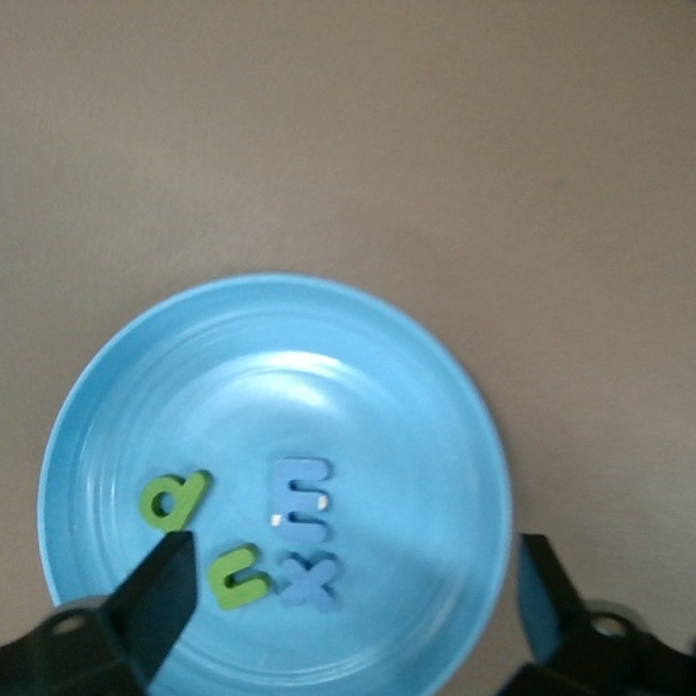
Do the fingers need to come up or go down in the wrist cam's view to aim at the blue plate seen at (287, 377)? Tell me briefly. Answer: Direction: up.
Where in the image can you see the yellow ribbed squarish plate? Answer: I can't see the yellow ribbed squarish plate here.
